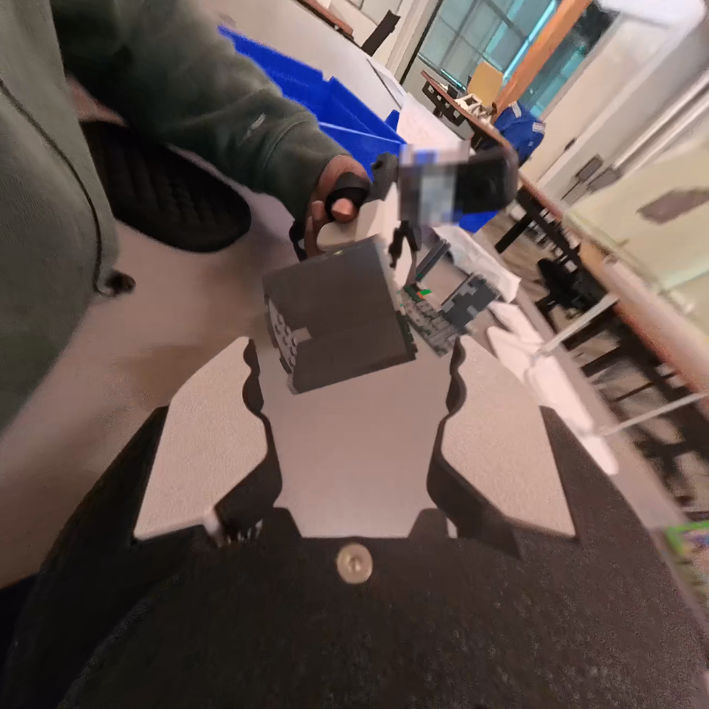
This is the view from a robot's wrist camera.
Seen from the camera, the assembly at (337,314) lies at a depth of 15.4 cm.
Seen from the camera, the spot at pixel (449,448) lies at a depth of 7.4 cm.
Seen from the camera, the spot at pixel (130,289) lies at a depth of 23.1 cm.
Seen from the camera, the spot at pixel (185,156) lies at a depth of 37.0 cm.
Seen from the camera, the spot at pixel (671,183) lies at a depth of 36.7 cm.
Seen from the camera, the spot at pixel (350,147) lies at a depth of 44.5 cm.
